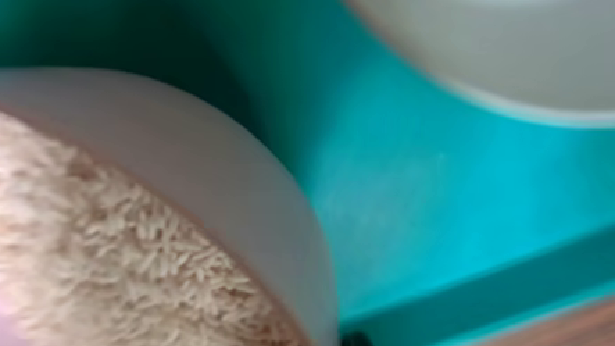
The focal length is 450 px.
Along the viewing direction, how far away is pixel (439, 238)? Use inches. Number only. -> 6
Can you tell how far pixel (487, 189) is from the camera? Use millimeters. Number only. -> 132
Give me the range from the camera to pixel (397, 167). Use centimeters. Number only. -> 13
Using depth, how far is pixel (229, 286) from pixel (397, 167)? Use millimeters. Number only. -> 56
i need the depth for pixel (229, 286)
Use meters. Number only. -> 0.11
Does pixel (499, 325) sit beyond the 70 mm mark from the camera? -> Yes.
